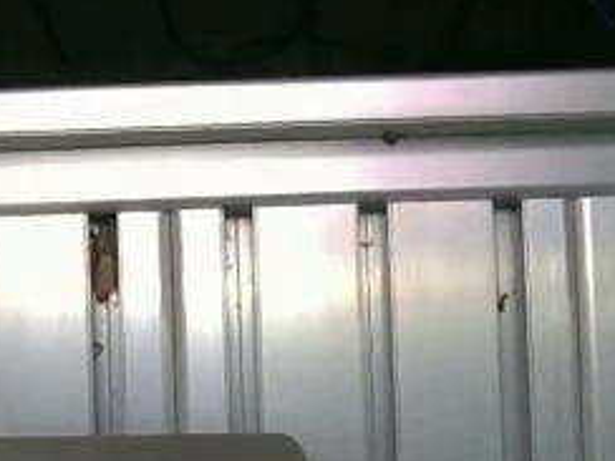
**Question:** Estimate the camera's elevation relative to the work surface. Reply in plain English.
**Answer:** It's 29.5 centimeters up.

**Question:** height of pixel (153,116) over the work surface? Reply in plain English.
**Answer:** Its height is 0.0 centimeters.

